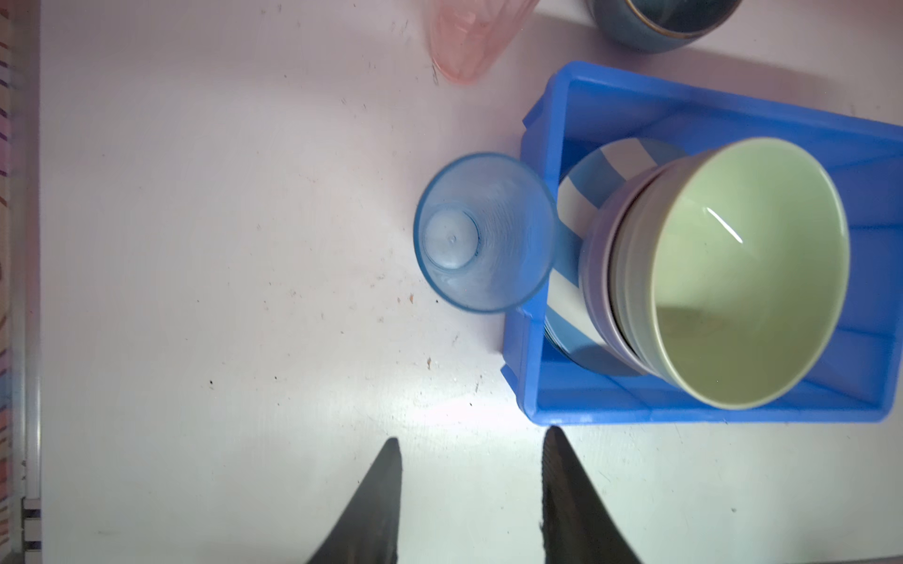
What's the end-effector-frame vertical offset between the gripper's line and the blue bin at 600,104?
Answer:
up: 3.5 inches
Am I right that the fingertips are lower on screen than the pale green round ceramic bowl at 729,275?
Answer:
yes
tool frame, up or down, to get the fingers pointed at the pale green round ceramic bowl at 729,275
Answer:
down
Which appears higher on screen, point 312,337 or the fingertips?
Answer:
point 312,337
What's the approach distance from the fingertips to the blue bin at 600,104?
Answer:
~8.6 inches
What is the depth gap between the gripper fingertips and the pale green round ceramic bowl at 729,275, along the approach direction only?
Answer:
~6.4 inches
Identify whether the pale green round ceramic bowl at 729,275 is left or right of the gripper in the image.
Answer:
right
